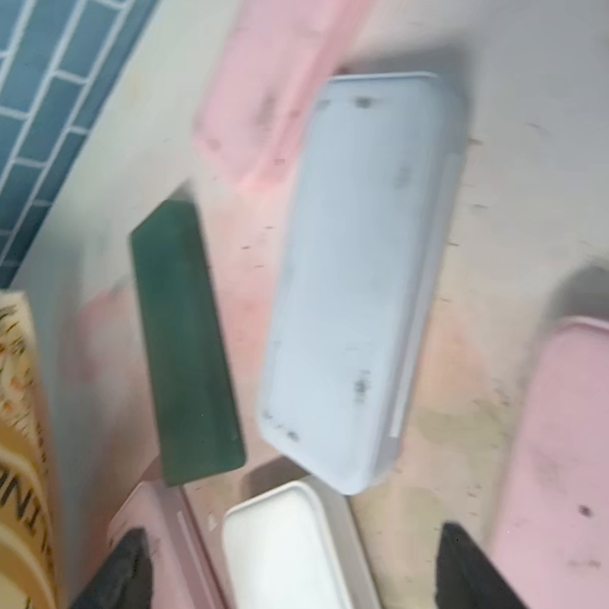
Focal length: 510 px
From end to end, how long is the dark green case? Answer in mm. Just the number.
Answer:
189
